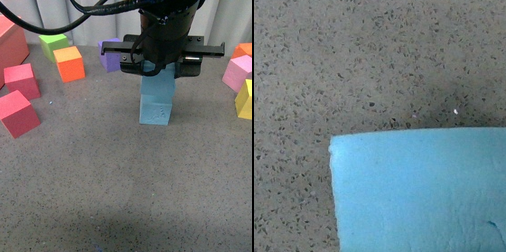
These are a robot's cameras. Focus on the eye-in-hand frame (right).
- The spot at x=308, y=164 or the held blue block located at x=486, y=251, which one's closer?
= held blue block located at x=486, y=251
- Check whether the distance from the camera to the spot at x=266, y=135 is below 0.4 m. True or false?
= true
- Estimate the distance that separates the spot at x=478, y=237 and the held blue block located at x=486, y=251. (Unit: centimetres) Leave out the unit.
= 0.3
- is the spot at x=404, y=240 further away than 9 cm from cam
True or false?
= false
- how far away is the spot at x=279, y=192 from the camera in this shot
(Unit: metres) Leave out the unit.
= 0.206
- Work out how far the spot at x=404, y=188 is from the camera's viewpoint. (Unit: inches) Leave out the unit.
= 2.7
